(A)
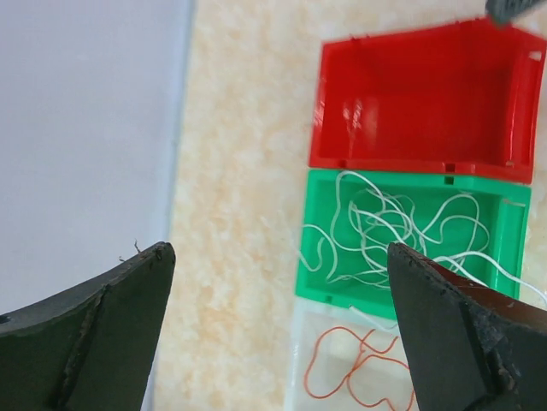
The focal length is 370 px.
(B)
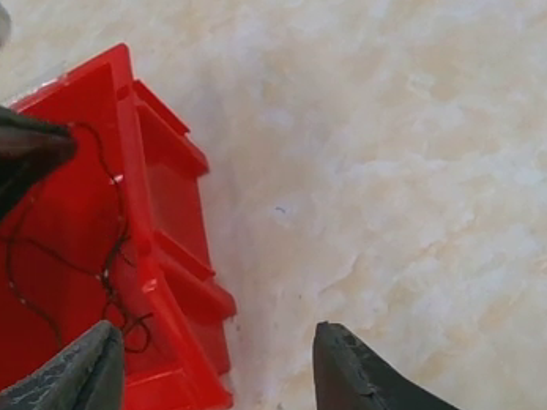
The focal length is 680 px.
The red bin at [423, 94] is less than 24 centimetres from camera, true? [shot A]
no
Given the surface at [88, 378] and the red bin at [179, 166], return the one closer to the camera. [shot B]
the surface at [88, 378]
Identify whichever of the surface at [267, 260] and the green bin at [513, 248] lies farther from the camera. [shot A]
the surface at [267, 260]
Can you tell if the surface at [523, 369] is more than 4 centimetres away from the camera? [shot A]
yes
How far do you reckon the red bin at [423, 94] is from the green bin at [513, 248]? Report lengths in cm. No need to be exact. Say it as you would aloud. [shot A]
seventeen centimetres
